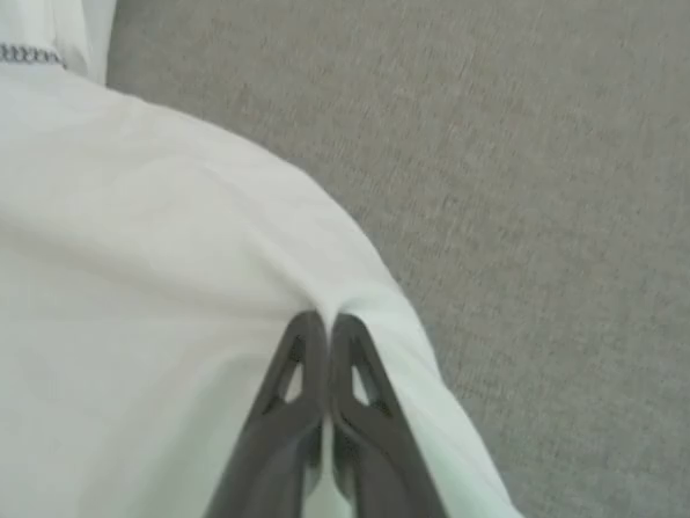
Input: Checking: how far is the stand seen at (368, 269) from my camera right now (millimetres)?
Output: not in the image
Input: From the camera, how far is the point at (251, 334) (millimetres)?
Output: 126 millimetres
Input: Please tell me the depth of the point at (369, 202) as seen from the camera. (in millimetres)
Output: 180 millimetres
Input: How far off is the point at (124, 224) from the garment seen at (74, 279) (millimetres)?
Output: 20 millimetres
